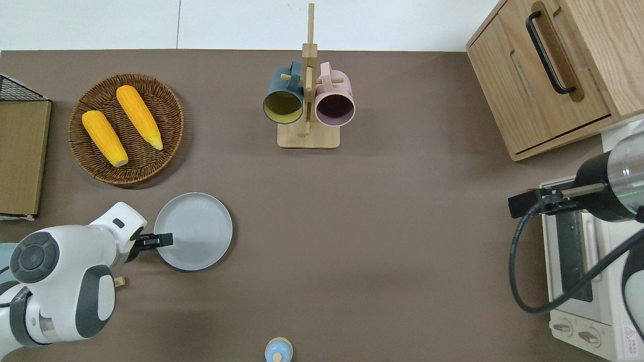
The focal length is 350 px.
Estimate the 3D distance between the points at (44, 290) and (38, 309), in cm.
3.7
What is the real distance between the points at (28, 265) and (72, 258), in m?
0.05
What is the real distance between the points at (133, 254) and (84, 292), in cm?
17.0
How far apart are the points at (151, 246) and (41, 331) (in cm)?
27.1
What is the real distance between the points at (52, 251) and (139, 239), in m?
0.22
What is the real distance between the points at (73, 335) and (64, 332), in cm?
1.3
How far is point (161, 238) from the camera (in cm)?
74.7
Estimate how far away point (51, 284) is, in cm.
48.4
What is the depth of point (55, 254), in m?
0.48
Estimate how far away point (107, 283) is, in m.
0.56
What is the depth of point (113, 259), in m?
0.61
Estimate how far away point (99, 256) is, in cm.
56.5
